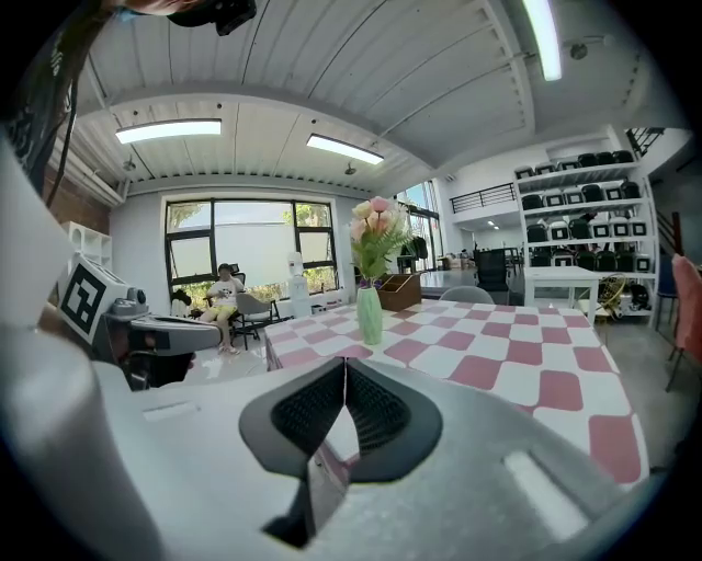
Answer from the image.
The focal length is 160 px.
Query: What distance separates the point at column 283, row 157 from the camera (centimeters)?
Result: 232.4 cm
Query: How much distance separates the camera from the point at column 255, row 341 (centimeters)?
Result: 224.0 cm
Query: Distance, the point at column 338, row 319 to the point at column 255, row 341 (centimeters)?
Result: 233.1 cm
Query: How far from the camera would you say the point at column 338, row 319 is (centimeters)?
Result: 55.4 cm
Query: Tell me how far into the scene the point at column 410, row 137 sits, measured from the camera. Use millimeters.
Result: 2084 mm
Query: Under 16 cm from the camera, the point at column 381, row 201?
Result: no
